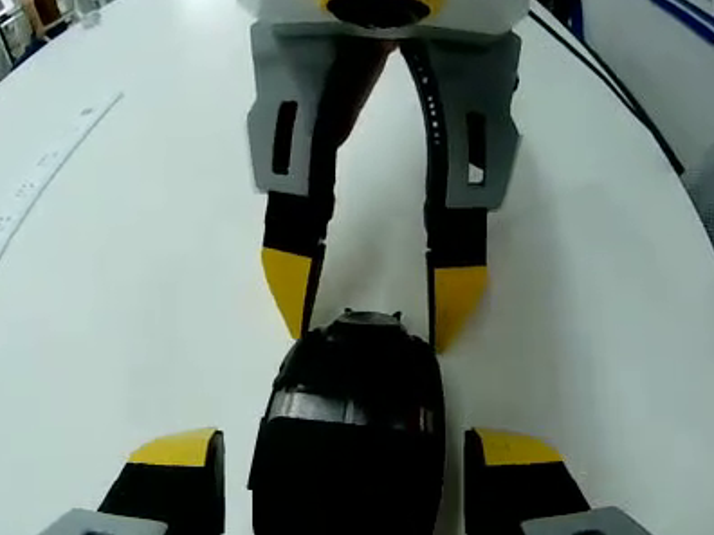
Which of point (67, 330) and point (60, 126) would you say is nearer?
point (67, 330)

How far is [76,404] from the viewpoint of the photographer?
156 millimetres

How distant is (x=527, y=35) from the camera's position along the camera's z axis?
0.414 metres

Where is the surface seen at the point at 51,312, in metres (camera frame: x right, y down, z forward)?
(-0.197, 0.032, 0.188)

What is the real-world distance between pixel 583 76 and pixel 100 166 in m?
0.510

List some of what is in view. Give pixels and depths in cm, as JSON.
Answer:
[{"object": "case", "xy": [352, 460], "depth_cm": 6.8}]

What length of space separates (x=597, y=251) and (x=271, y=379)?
0.660 ft

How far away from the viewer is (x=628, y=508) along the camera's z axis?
11.9 cm

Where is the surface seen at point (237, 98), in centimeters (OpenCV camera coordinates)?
(-11.0, -15.3, 31.2)

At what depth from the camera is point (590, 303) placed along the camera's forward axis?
0.184 m

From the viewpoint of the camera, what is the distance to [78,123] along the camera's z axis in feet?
1.056

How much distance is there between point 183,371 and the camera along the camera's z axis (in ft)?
0.558

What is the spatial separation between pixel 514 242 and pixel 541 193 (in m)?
0.053

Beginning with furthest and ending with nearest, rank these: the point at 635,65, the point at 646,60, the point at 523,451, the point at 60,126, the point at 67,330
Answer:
the point at 635,65
the point at 646,60
the point at 60,126
the point at 67,330
the point at 523,451

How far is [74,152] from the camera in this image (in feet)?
0.948

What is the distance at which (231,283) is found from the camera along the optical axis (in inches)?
7.83

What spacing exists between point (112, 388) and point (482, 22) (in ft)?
0.723

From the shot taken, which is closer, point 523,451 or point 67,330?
point 523,451
